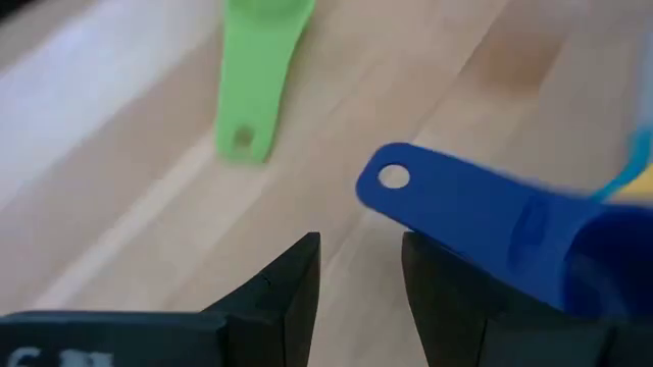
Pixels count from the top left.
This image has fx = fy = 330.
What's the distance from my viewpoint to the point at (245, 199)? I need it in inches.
6.4 in
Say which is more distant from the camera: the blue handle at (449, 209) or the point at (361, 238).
The point at (361, 238)
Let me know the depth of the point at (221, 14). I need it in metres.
0.212 m
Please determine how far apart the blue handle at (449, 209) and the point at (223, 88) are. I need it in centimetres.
12.9 cm
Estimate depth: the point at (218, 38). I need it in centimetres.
20.4 cm
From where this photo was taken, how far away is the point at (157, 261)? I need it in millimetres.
149 mm
